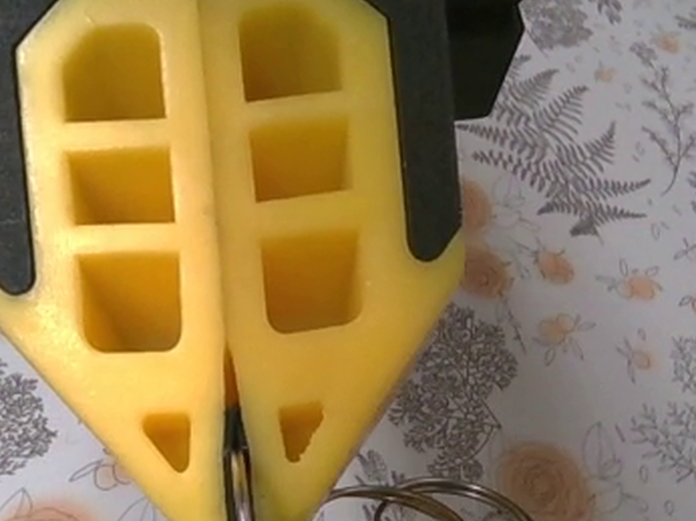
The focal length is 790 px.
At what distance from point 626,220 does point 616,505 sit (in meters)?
0.161

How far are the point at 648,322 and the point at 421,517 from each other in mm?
159

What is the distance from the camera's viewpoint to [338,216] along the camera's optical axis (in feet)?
0.274

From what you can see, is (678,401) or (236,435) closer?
(236,435)

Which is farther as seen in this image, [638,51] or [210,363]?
[638,51]

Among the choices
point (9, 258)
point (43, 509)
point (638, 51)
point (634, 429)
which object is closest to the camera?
point (9, 258)

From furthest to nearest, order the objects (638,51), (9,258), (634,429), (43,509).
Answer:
(638,51) → (634,429) → (43,509) → (9,258)

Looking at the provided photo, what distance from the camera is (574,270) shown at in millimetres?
397

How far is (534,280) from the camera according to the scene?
0.387 meters

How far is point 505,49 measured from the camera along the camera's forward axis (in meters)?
0.137

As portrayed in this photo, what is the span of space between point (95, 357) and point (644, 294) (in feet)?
1.186

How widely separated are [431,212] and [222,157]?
0.90 inches

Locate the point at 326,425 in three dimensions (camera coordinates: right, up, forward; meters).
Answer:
(-0.002, -0.017, 0.082)

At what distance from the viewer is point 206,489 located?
7.9 centimetres

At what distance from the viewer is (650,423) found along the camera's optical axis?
35.3 centimetres

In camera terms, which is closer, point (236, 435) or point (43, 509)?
point (236, 435)

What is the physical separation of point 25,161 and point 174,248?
0.018 m

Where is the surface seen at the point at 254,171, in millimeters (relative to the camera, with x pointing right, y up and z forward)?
(-11, 10, 88)

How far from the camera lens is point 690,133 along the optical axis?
0.484 m

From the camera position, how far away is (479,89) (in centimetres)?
14.4

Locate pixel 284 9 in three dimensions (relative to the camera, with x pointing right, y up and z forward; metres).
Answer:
(-0.007, 0.027, 0.085)

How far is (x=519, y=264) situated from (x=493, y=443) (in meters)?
0.099

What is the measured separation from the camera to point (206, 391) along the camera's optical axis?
80 mm
